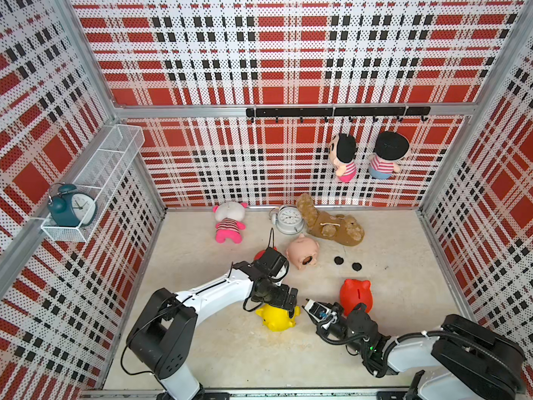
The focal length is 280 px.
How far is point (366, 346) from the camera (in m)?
0.65
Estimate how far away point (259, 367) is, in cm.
82.0
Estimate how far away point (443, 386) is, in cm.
55.8
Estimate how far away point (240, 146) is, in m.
1.05
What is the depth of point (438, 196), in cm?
117.8
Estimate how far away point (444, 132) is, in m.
1.01
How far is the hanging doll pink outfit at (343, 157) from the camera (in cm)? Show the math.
Opposite edges: (343, 133), (343, 181)
Real size: about 16.6 cm
Apparent size = 181 - 133 = 48 px
Depth = focal length * real size / apparent size = 280 * 16.6 / 48 = 96.8 cm
